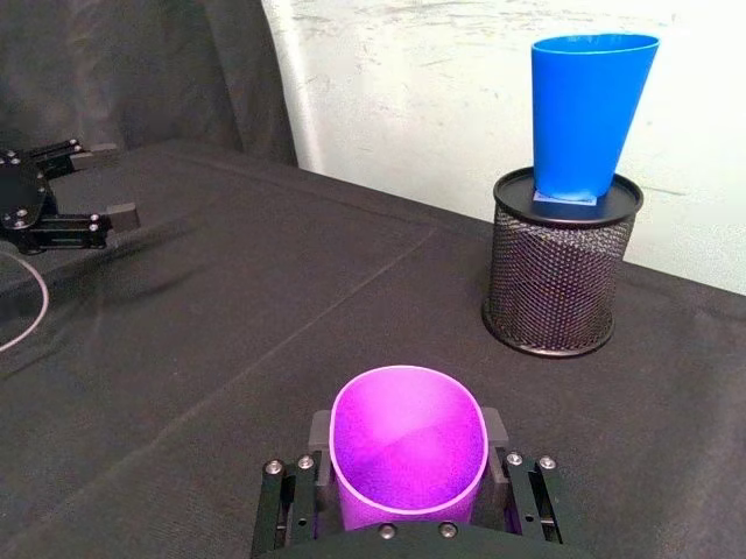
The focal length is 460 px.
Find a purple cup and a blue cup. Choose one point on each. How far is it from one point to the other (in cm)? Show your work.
Purple cup: pixel (408, 431), depth ≈ 17.2 cm
Blue cup: pixel (589, 78), depth ≈ 22.5 cm
Offset in the image plane ≈ 18.3 cm
Depth offset = 22.5 - 17.2 = 5.3 cm
Distance = √(offset in the image plane² + depth offset²) = √(18.3² + 5.3²) = 19.1 cm
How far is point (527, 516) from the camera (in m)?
0.12
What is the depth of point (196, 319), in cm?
36.6
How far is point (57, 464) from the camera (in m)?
0.26
